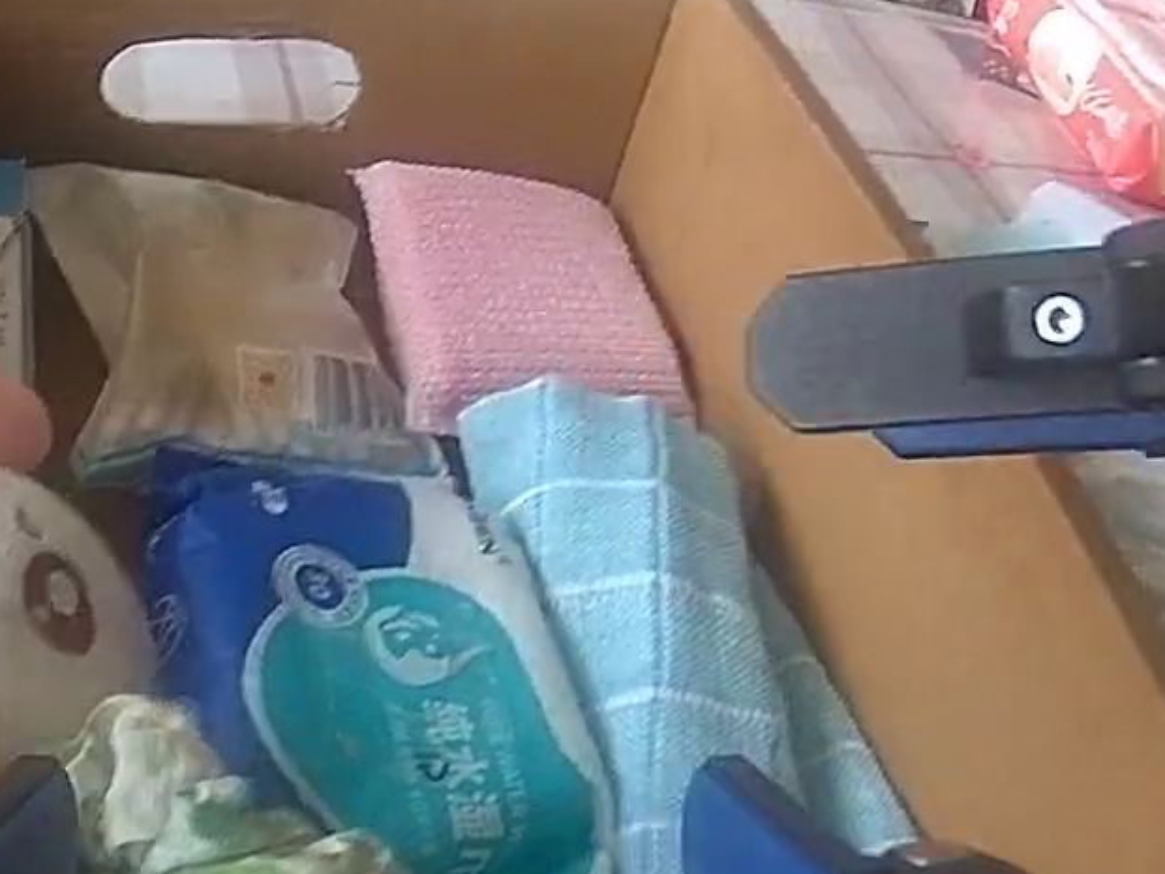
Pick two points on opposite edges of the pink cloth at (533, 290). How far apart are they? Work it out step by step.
Actual size ≈ 8.2 cm
Edge pixels: (377, 301), (643, 284)
Apparent size = √((643 − 377)² + (301 − 284)²) = 267 px
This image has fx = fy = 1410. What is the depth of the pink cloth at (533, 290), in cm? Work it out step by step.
Depth = focal length × actual size ÷ apparent size = 1410 × 8.2 ÷ 267 = 43.3 cm
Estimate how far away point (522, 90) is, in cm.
43.8
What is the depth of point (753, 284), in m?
0.375
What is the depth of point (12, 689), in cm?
24.8
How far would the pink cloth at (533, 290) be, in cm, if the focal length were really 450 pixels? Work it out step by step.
Depth = focal length × actual size ÷ apparent size = 450 × 8.2 ÷ 267 = 13.8 cm
